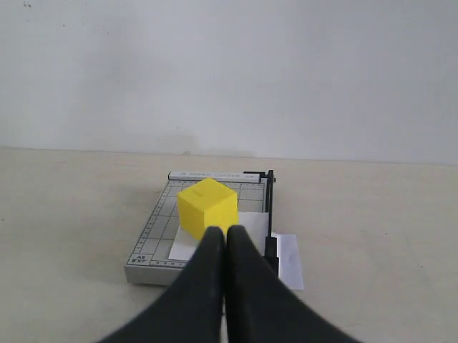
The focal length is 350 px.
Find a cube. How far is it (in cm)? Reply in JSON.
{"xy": [207, 204], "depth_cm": 46.6}
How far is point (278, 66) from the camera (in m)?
0.66
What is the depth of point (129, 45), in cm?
68.9
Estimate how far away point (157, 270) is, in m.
0.45
